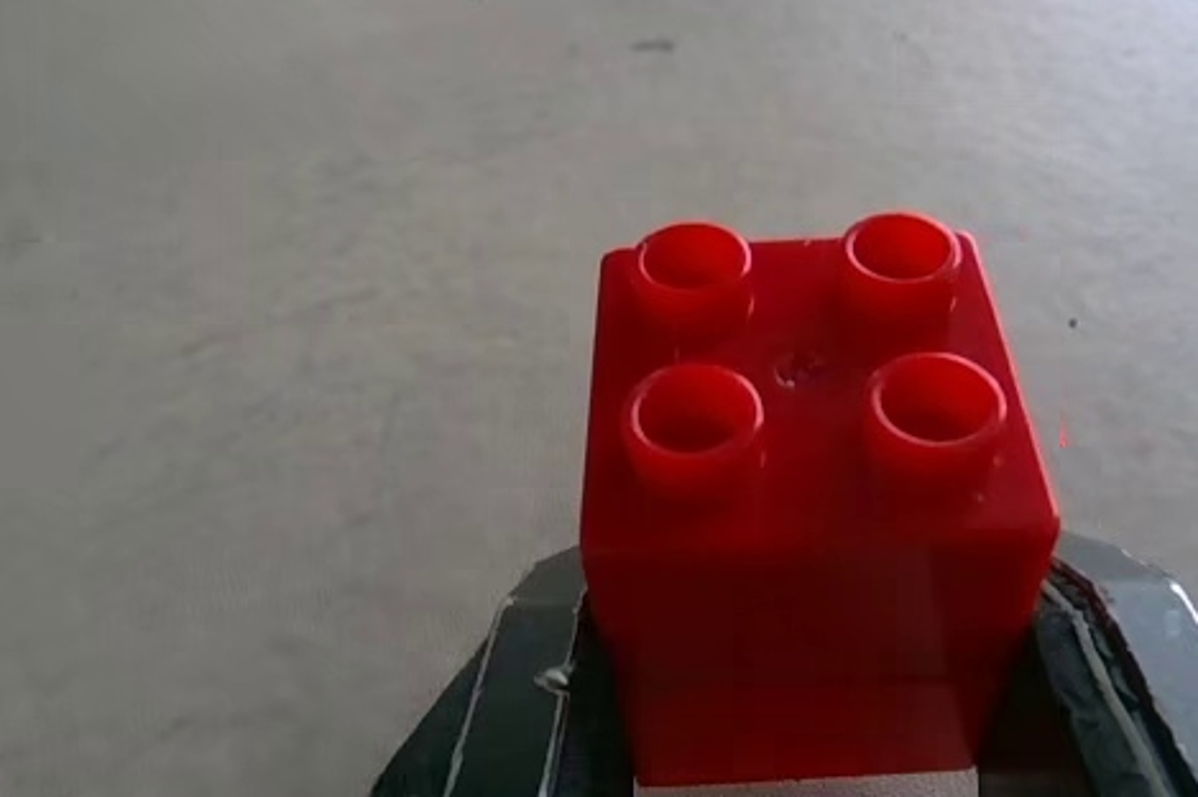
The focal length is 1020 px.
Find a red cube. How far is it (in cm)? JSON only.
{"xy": [821, 509], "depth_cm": 6.9}
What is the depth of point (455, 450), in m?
0.141
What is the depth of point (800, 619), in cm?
7.3
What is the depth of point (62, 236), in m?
0.180
